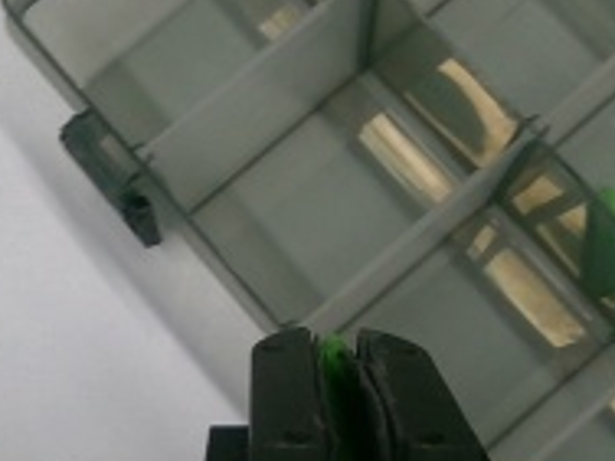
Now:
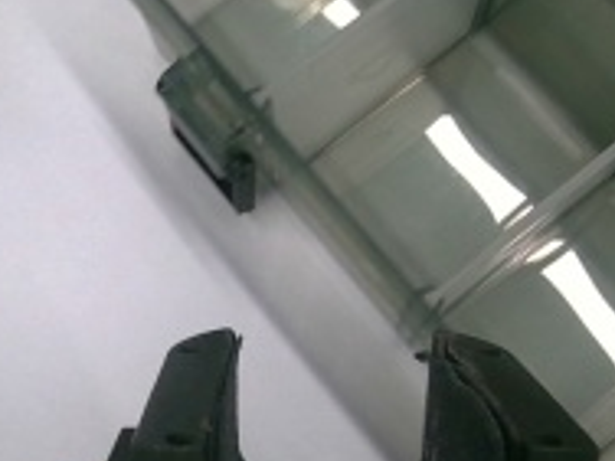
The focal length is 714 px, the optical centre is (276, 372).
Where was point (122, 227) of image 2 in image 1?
[43, 261]
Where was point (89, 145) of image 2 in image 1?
[12, 185]
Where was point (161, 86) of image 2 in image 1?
[64, 138]
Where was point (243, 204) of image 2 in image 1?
[150, 238]
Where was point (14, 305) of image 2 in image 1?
out of view
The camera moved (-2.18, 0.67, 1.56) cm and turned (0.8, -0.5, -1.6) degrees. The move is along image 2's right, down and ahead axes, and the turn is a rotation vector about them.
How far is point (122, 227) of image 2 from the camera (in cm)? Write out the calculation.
In image 1: (43, 261)
Lens distortion: small
Without the rotation = (43, 261) rotated by (-0.8, 0.5, 1.6) degrees = (53, 265)
Disparity in x = 53 - 122 = -69 px
Pixels from centre = 53 - 276 = -223 px
Depth = (focal length * move right - pixels from centre * move ahead) / disparity = (714 * (-2.18) - (-223) * 1.56) / (-69) = (-1556.52 - (-347.88)) / (-69) = -1208.64 / (-69) = 17.5 cm
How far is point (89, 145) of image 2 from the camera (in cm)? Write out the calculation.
In image 1: (12, 185)
Lens distortion: small
Without the rotation = (12, 185) rotated by (-0.8, 0.5, 1.6) degrees = (25, 189)
Disparity in x = 25 - 89 = -64 px
Pixels from centre = 25 - 276 = -251 px
Depth = (focal length * move right - pixels from centre * move ahead) / disparity = (714 * (-2.18) - (-251) * 1.56) / (-64) = (-1556.52 - (-391.56)) / (-64) = -1164.96 / (-64) = 18.2 cm
